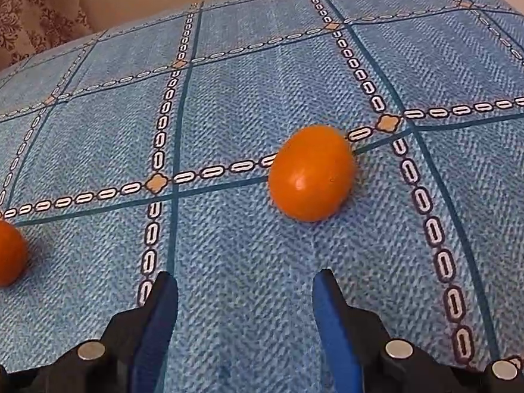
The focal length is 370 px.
In the image, which direction should the blue checked bedcover seen at (511, 219) be nudged to increase its distance from the orange seen at (312, 171), left or right?
=> Right
A person stands opposite the camera, facing it. Is 'reach right from the blue checked bedcover seen at (511, 219)' the right advice for getting the orange seen at (312, 171)?
=> Yes
